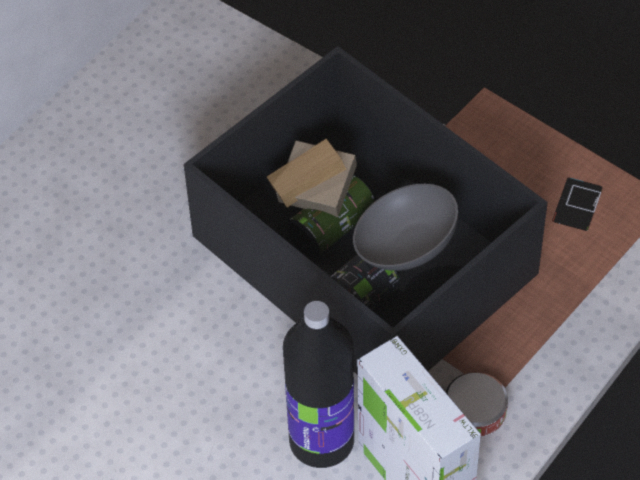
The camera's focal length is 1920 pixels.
- Find the depth of the can at pixel <480, 400>. Round it.
- Roughly 8 ft
- Find the depth of point <112, 69>. Round it.
- Roughly 10 ft
- Find the depth of the bottle at pixel <319, 388>. Round it.
- Roughly 8 ft
- Find the depth of the bowl at pixel <406, 227>. Round it.
- Roughly 9 ft
- Find the depth of point <550, 361>. Round it.
- Roughly 9 ft
